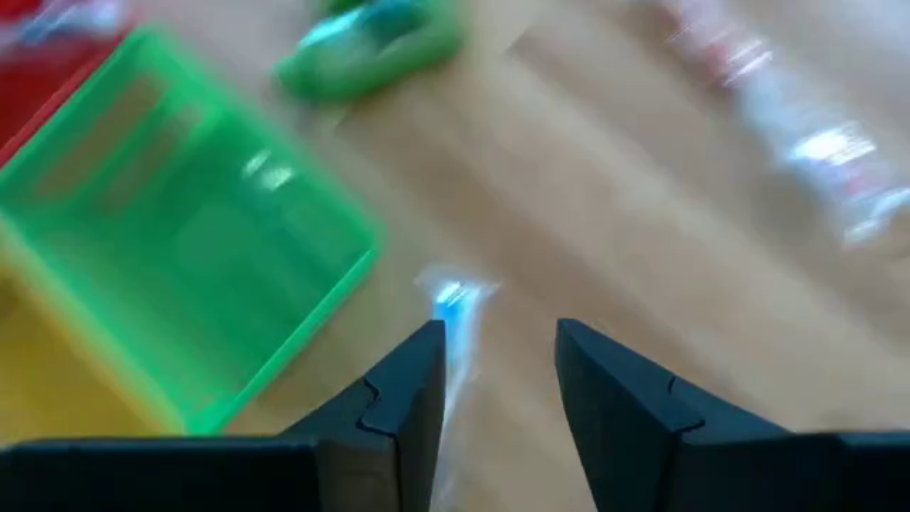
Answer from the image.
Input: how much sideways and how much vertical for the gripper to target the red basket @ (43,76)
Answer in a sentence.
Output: For the TCP to aim directly at the red basket, the required in-plane correction is 8.0 inches left and 2.3 inches up.
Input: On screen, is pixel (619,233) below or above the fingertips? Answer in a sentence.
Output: In the photo, pixel (619,233) is above the fingertips.
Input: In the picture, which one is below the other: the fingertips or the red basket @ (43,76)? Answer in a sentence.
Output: The fingertips appear below the red basket @ (43,76) in the picture.
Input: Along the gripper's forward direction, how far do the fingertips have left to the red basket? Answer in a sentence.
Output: Along where the gripper points, the separation between its tips and the red basket is 5.0 inches.
